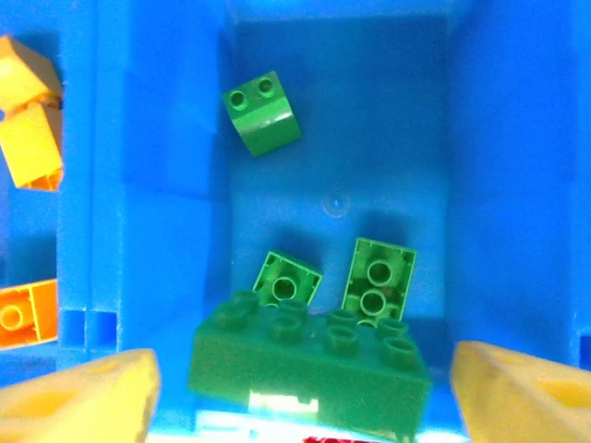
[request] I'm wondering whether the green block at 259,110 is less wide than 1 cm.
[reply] Nope
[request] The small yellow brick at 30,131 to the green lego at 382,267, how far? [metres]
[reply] 0.21
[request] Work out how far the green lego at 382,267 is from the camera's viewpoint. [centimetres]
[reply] 19
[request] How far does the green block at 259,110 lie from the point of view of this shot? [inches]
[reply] 7
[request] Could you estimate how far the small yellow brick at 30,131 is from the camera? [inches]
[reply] 8
